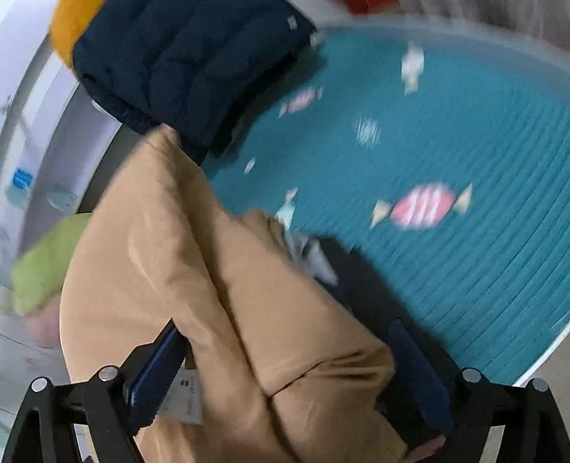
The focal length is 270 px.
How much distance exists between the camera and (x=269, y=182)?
2.192ft

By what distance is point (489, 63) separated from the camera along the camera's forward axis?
34.5cm

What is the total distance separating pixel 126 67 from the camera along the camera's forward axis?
1.758ft

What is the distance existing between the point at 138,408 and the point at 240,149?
866 mm

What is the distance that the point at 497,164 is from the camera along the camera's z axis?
30.7cm

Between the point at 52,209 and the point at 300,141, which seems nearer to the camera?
the point at 300,141

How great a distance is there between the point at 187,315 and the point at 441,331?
312 millimetres

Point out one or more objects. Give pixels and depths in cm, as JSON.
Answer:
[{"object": "teal bedspread", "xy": [487, 142], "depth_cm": 32.7}]

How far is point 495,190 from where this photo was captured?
0.300m

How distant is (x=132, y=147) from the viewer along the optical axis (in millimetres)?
969

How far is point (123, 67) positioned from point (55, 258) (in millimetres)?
666

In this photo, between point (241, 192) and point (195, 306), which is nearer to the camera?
point (195, 306)

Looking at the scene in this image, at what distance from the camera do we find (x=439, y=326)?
290 millimetres

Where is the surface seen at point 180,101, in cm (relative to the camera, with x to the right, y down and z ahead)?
(-28.8, -36.2, 65.8)

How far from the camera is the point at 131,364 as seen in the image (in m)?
0.077

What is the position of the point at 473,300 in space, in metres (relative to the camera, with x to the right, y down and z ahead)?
(0.234, 0.083, 0.272)

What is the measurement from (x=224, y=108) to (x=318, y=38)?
1.644ft

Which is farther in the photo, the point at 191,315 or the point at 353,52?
the point at 353,52
